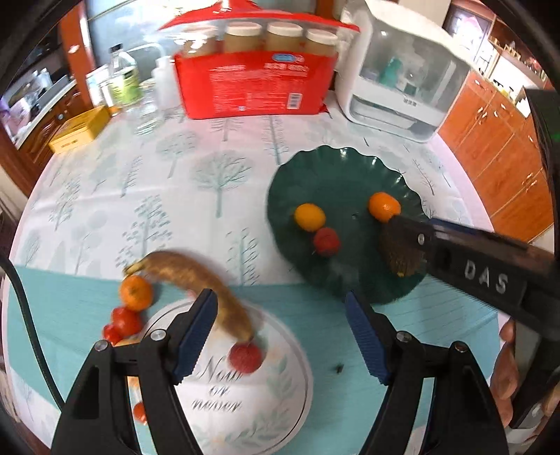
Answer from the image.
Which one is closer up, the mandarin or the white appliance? the mandarin
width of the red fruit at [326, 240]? around 2.9 cm
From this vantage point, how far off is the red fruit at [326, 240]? around 22.9 cm
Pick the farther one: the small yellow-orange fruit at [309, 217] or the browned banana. the small yellow-orange fruit
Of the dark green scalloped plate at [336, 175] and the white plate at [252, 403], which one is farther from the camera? the dark green scalloped plate
